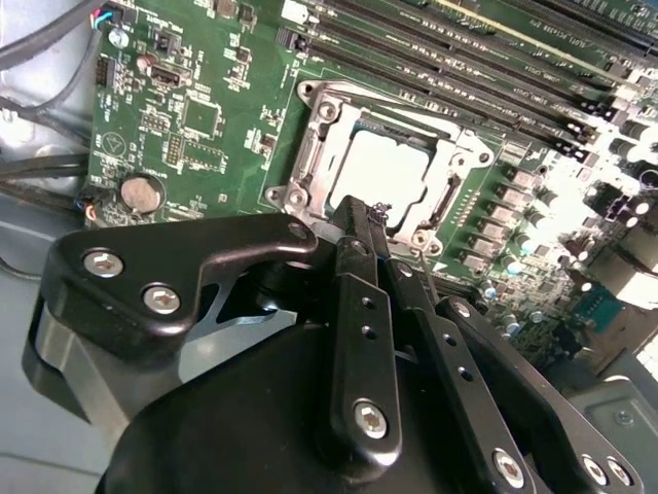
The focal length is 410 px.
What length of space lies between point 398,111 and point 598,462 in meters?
0.16

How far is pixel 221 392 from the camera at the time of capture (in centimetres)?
6.5

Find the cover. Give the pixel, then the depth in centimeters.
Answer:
(314, 154), 20.0 centimeters

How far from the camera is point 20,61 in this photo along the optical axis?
0.453 feet

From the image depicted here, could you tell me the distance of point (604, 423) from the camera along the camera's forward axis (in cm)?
20.1

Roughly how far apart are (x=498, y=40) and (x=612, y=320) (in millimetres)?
172

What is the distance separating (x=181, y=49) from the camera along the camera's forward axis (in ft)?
0.60

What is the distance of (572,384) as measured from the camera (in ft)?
0.79

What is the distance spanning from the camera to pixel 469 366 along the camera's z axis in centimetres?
8.6

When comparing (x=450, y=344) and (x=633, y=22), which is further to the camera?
(x=633, y=22)

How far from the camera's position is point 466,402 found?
0.241 feet

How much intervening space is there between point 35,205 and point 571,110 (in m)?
0.29

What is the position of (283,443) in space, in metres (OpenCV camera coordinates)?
(-0.007, 0.030, 0.061)

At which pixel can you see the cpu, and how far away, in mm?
(391, 170), 201 mm

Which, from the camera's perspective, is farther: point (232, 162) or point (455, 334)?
point (232, 162)

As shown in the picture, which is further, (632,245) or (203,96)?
(632,245)

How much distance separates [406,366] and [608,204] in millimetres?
181

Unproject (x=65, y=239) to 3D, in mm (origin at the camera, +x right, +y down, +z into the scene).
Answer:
(-47, -1, 72)

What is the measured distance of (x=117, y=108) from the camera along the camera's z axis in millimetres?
197
